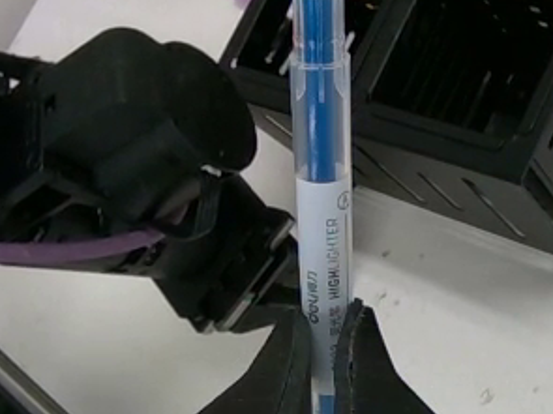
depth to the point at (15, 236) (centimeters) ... 29.9
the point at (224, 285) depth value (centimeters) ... 38.5
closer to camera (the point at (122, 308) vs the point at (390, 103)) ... point at (390, 103)
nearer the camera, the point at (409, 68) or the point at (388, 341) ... point at (409, 68)
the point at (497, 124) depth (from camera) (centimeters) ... 40.4
